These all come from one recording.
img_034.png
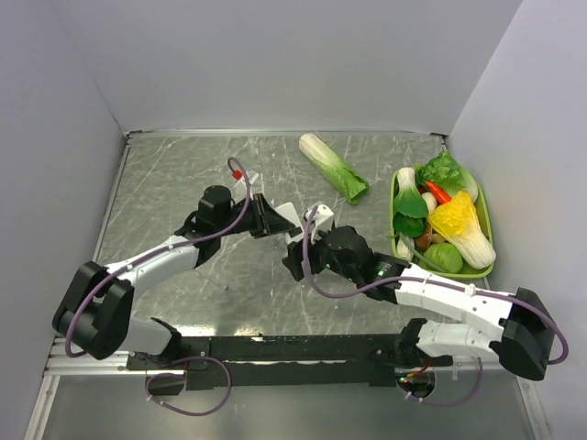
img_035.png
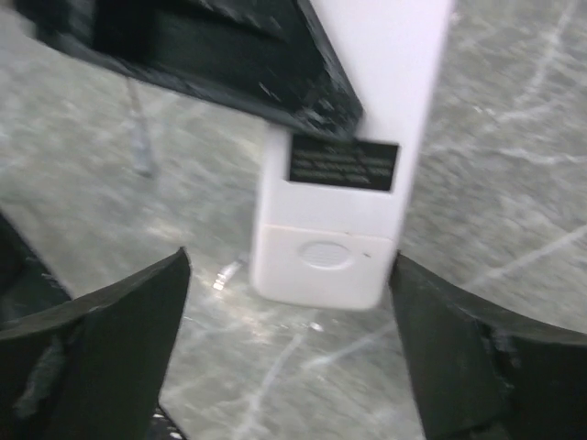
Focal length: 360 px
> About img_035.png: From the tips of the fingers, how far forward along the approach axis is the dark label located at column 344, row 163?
0.009 m
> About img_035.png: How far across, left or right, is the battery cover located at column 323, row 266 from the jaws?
right by 0.014 m
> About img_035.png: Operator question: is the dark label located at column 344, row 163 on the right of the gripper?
yep
